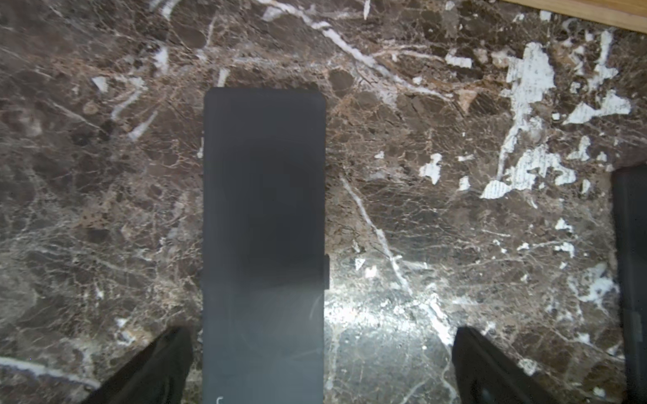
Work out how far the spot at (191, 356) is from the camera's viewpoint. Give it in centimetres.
9.9
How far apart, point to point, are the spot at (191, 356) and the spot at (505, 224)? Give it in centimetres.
19.6
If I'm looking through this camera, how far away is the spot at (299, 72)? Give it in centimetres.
17.6
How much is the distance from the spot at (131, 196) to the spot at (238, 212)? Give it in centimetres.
7.8
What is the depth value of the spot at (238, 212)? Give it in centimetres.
15.3
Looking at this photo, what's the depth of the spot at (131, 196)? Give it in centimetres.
17.5
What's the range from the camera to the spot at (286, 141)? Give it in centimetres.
15.2
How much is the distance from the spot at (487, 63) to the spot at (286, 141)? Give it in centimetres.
14.5
